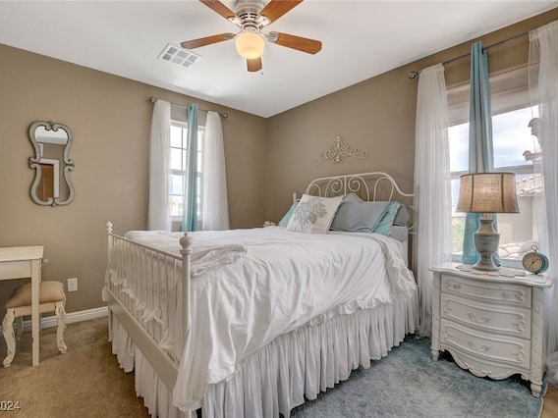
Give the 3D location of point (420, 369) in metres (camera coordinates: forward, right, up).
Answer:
(1.97, 1.00, -1.14)

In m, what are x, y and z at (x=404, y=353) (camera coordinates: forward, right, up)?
(2.19, 0.99, -1.14)

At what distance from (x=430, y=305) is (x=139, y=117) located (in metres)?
3.56

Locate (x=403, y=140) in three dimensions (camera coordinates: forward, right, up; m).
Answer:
(2.80, 1.25, 0.68)

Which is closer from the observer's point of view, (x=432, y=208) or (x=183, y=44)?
(x=183, y=44)

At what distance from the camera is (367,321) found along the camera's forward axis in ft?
6.73

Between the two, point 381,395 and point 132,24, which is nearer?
point 381,395

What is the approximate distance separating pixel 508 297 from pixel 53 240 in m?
3.77

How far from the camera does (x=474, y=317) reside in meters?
1.90

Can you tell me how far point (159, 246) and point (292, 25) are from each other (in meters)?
1.94

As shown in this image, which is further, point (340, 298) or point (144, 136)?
point (144, 136)

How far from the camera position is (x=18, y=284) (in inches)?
100

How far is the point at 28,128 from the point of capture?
2.59m

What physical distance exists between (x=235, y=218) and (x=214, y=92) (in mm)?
1718

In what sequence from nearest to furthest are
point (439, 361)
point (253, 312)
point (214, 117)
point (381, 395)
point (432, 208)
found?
point (253, 312)
point (381, 395)
point (439, 361)
point (432, 208)
point (214, 117)

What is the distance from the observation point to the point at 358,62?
2.77 metres

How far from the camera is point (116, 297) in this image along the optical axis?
208 cm

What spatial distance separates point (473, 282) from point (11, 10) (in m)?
3.85

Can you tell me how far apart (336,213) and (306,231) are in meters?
0.35

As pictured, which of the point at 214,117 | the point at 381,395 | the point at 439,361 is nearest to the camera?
the point at 381,395

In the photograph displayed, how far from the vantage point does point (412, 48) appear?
2527 mm

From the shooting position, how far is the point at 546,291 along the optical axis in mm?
1895

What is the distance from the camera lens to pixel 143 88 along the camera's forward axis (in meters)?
3.23
